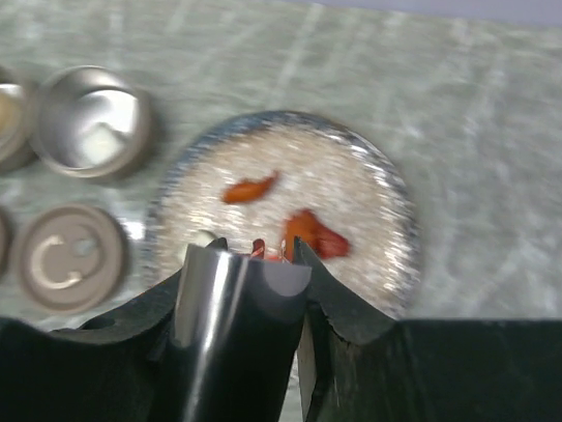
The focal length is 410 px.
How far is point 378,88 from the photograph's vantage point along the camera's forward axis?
17.45 inches

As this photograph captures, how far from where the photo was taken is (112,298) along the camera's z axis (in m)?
0.42

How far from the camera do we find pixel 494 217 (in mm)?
418

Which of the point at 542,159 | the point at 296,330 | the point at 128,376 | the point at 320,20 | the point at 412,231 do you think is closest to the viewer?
the point at 128,376

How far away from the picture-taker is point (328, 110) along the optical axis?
0.44 metres

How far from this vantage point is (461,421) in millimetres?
30

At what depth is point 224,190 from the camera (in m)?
0.42

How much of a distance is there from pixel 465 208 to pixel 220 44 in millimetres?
322

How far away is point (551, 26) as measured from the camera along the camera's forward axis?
44.7cm

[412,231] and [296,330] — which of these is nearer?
[296,330]

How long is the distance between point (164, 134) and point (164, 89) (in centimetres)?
5.3

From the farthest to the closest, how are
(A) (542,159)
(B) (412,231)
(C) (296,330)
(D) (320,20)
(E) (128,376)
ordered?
(D) (320,20) → (A) (542,159) → (B) (412,231) → (C) (296,330) → (E) (128,376)

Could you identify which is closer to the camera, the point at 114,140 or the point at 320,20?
the point at 114,140

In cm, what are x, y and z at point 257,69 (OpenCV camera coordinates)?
(-2.7, -15.8, 45.3)

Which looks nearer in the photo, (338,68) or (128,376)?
(128,376)

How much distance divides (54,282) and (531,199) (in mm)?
495

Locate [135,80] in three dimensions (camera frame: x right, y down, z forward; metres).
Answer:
(-0.167, -0.150, 0.457)

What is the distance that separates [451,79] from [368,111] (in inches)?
3.85

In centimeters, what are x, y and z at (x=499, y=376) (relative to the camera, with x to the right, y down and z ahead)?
(1.7, 1.3, 3.2)

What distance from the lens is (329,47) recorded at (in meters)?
0.45

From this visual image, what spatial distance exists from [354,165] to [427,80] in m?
0.13

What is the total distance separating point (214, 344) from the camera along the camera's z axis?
0.293 feet

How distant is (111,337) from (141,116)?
36.9 cm
